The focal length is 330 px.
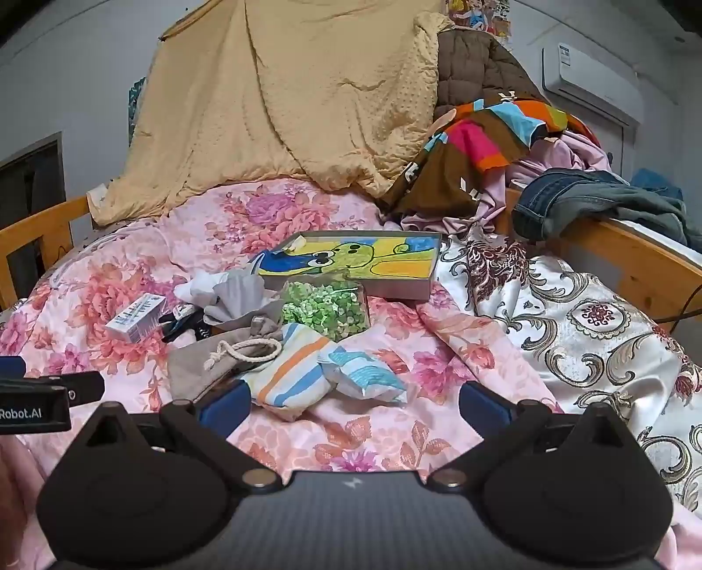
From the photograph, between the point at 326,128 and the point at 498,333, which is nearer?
the point at 498,333

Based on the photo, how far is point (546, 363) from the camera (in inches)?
13.01

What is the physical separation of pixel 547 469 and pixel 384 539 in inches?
1.41

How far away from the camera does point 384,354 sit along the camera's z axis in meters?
0.401

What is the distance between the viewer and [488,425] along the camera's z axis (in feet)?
0.332

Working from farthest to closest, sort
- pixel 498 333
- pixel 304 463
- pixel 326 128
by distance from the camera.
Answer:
pixel 326 128, pixel 498 333, pixel 304 463

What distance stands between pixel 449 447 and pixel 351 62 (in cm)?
132.4

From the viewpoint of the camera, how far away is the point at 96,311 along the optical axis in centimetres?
40.8

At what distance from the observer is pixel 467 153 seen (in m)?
0.675

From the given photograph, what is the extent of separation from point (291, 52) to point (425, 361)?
4.137 ft

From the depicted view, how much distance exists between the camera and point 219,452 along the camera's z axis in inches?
2.50

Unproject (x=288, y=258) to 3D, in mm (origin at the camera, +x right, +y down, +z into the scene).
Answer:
(-156, -108, 738)

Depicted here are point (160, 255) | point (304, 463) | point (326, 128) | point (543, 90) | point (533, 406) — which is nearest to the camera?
point (533, 406)

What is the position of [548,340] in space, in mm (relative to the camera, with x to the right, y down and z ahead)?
(235, 42, 345)

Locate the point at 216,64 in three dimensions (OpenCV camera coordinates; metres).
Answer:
(-0.537, -0.935, 0.916)

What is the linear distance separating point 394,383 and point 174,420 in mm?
272

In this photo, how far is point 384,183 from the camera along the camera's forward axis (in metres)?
0.894

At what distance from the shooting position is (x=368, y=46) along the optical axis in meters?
0.991

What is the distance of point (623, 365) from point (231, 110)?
126.9 cm

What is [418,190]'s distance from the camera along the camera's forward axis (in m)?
0.754

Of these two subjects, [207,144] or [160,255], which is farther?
[207,144]

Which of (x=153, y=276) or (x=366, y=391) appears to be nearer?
(x=366, y=391)

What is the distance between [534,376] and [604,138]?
201.0cm
